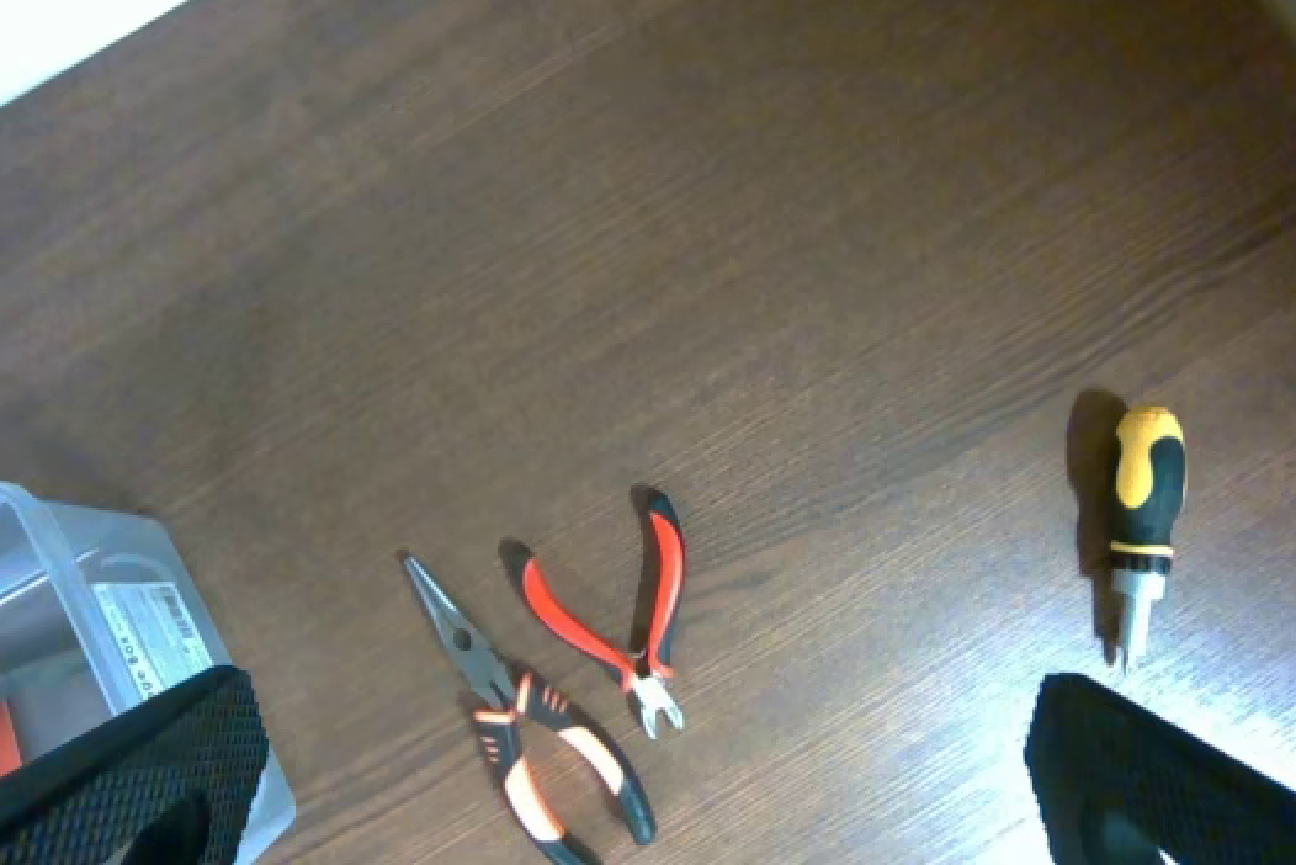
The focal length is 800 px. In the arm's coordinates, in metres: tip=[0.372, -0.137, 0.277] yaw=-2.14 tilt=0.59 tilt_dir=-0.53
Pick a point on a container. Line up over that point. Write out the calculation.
Container: at (35, 609)
Going straight down, the gripper lands at: (661, 593)
Error right in the picture ≈ -0.302 m
Error up in the picture ≈ -0.010 m
Picture right, in the arm's axes = (cos(yaw), sin(yaw)) = (cos(-2.14), sin(-2.14)) = (-0.539, -0.842)
Picture up, in the arm's axes = (-sin(yaw), cos(yaw)) = (0.842, -0.539)
Move = error right × picture right + error up × picture up = -0.302 × (-0.539, -0.842) + (-0.010) × (0.842, -0.539) = (0.154, 0.260) m
Goal = tip + move = (0.372, -0.137) + (0.154, 0.260) = (0.526, 0.123) m
Length of the move = √(0.154² + 0.260²) = 0.302 m
Lined up before the move (within 0.02 m)? 0.302 ≥ 0.02, so no
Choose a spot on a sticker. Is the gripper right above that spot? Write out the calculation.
Sticker: at (161, 644)
Going straight down, the gripper lands at: (661, 593)
Error right in the picture ≈ -0.201 m
Error up in the picture ≈ -0.020 m
Picture right, in the arm's axes = (cos(yaw), sin(yaw)) = (cos(-2.14), sin(-2.14)) = (-0.539, -0.842)
Picture up, in the arm's axes = (-sin(yaw), cos(yaw)) = (0.842, -0.539)
Move = error right × picture right + error up × picture up = -0.201 × (-0.539, -0.842) + (-0.020) × (0.842, -0.539) = (0.091, 0.180) m
Goal = tip + move = (0.372, -0.137) + (0.091, 0.180) = (0.463, 0.043) m
Length of the move = √(0.091² + 0.180²) = 0.202 m
Lined up (within 0.02 m)? 0.202 ≥ 0.02, so no
